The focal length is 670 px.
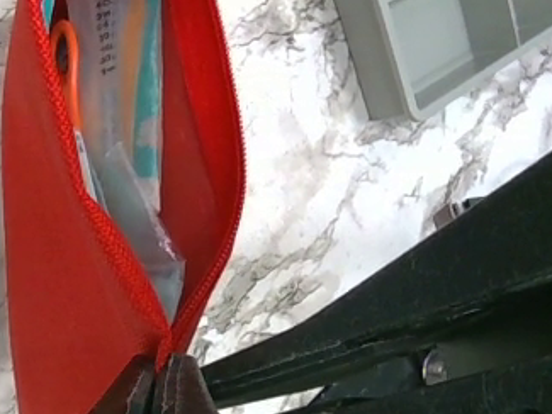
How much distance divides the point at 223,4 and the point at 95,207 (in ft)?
0.725

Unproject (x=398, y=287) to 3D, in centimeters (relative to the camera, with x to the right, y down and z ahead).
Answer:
(2.4, 1.6, 13.5)

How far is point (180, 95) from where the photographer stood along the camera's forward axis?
21.3cm

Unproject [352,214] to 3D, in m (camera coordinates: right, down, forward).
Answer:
(0.046, 0.005, 0.422)

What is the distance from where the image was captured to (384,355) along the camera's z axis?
0.150 m

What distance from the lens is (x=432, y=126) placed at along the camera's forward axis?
48.9cm

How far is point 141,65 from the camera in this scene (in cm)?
20.8

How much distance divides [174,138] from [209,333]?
14.9 cm

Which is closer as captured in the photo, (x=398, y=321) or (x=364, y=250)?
(x=398, y=321)

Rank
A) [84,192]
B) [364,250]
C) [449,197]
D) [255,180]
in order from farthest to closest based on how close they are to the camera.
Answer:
[449,197], [364,250], [255,180], [84,192]

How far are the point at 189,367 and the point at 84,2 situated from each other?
0.129 meters

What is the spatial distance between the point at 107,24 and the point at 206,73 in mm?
34

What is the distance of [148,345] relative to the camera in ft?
0.488

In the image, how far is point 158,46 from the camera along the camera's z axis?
0.209m

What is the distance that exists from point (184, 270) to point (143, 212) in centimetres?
2.2

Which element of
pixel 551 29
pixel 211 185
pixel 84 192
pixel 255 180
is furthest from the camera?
pixel 551 29

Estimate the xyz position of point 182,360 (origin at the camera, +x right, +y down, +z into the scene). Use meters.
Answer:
(-0.019, 0.032, 0.134)

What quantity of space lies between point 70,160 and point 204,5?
0.231 ft

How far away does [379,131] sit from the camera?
445 millimetres

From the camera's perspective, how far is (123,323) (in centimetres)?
15.5

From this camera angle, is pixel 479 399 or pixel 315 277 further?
pixel 315 277

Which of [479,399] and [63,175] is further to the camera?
[63,175]

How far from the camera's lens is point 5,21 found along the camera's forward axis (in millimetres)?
271
